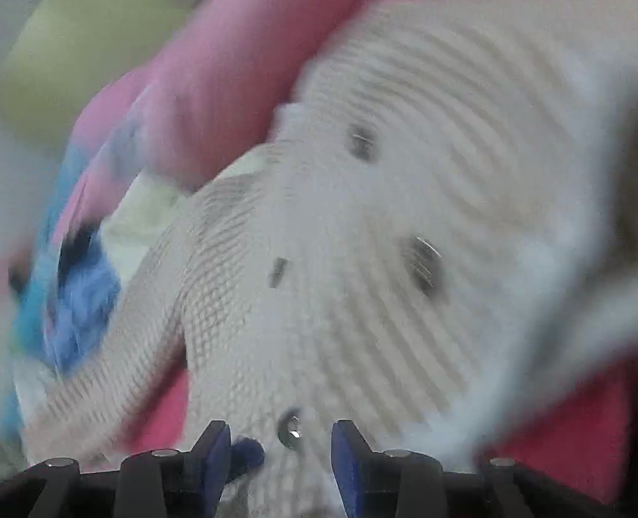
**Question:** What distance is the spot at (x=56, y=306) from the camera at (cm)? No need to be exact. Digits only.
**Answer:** 80

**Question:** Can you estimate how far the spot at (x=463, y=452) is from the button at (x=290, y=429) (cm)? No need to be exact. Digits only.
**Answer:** 12

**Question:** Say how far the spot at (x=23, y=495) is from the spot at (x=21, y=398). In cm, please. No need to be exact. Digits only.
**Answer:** 79

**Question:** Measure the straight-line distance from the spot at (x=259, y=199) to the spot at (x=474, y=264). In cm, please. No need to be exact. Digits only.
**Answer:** 42

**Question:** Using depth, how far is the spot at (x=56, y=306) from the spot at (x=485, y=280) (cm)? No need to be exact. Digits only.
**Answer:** 83

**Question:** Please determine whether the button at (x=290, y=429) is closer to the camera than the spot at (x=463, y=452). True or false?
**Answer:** False.

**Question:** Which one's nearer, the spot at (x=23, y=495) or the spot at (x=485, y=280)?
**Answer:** spot at (x=23, y=495)

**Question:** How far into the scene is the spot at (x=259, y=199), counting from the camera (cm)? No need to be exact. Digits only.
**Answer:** 59

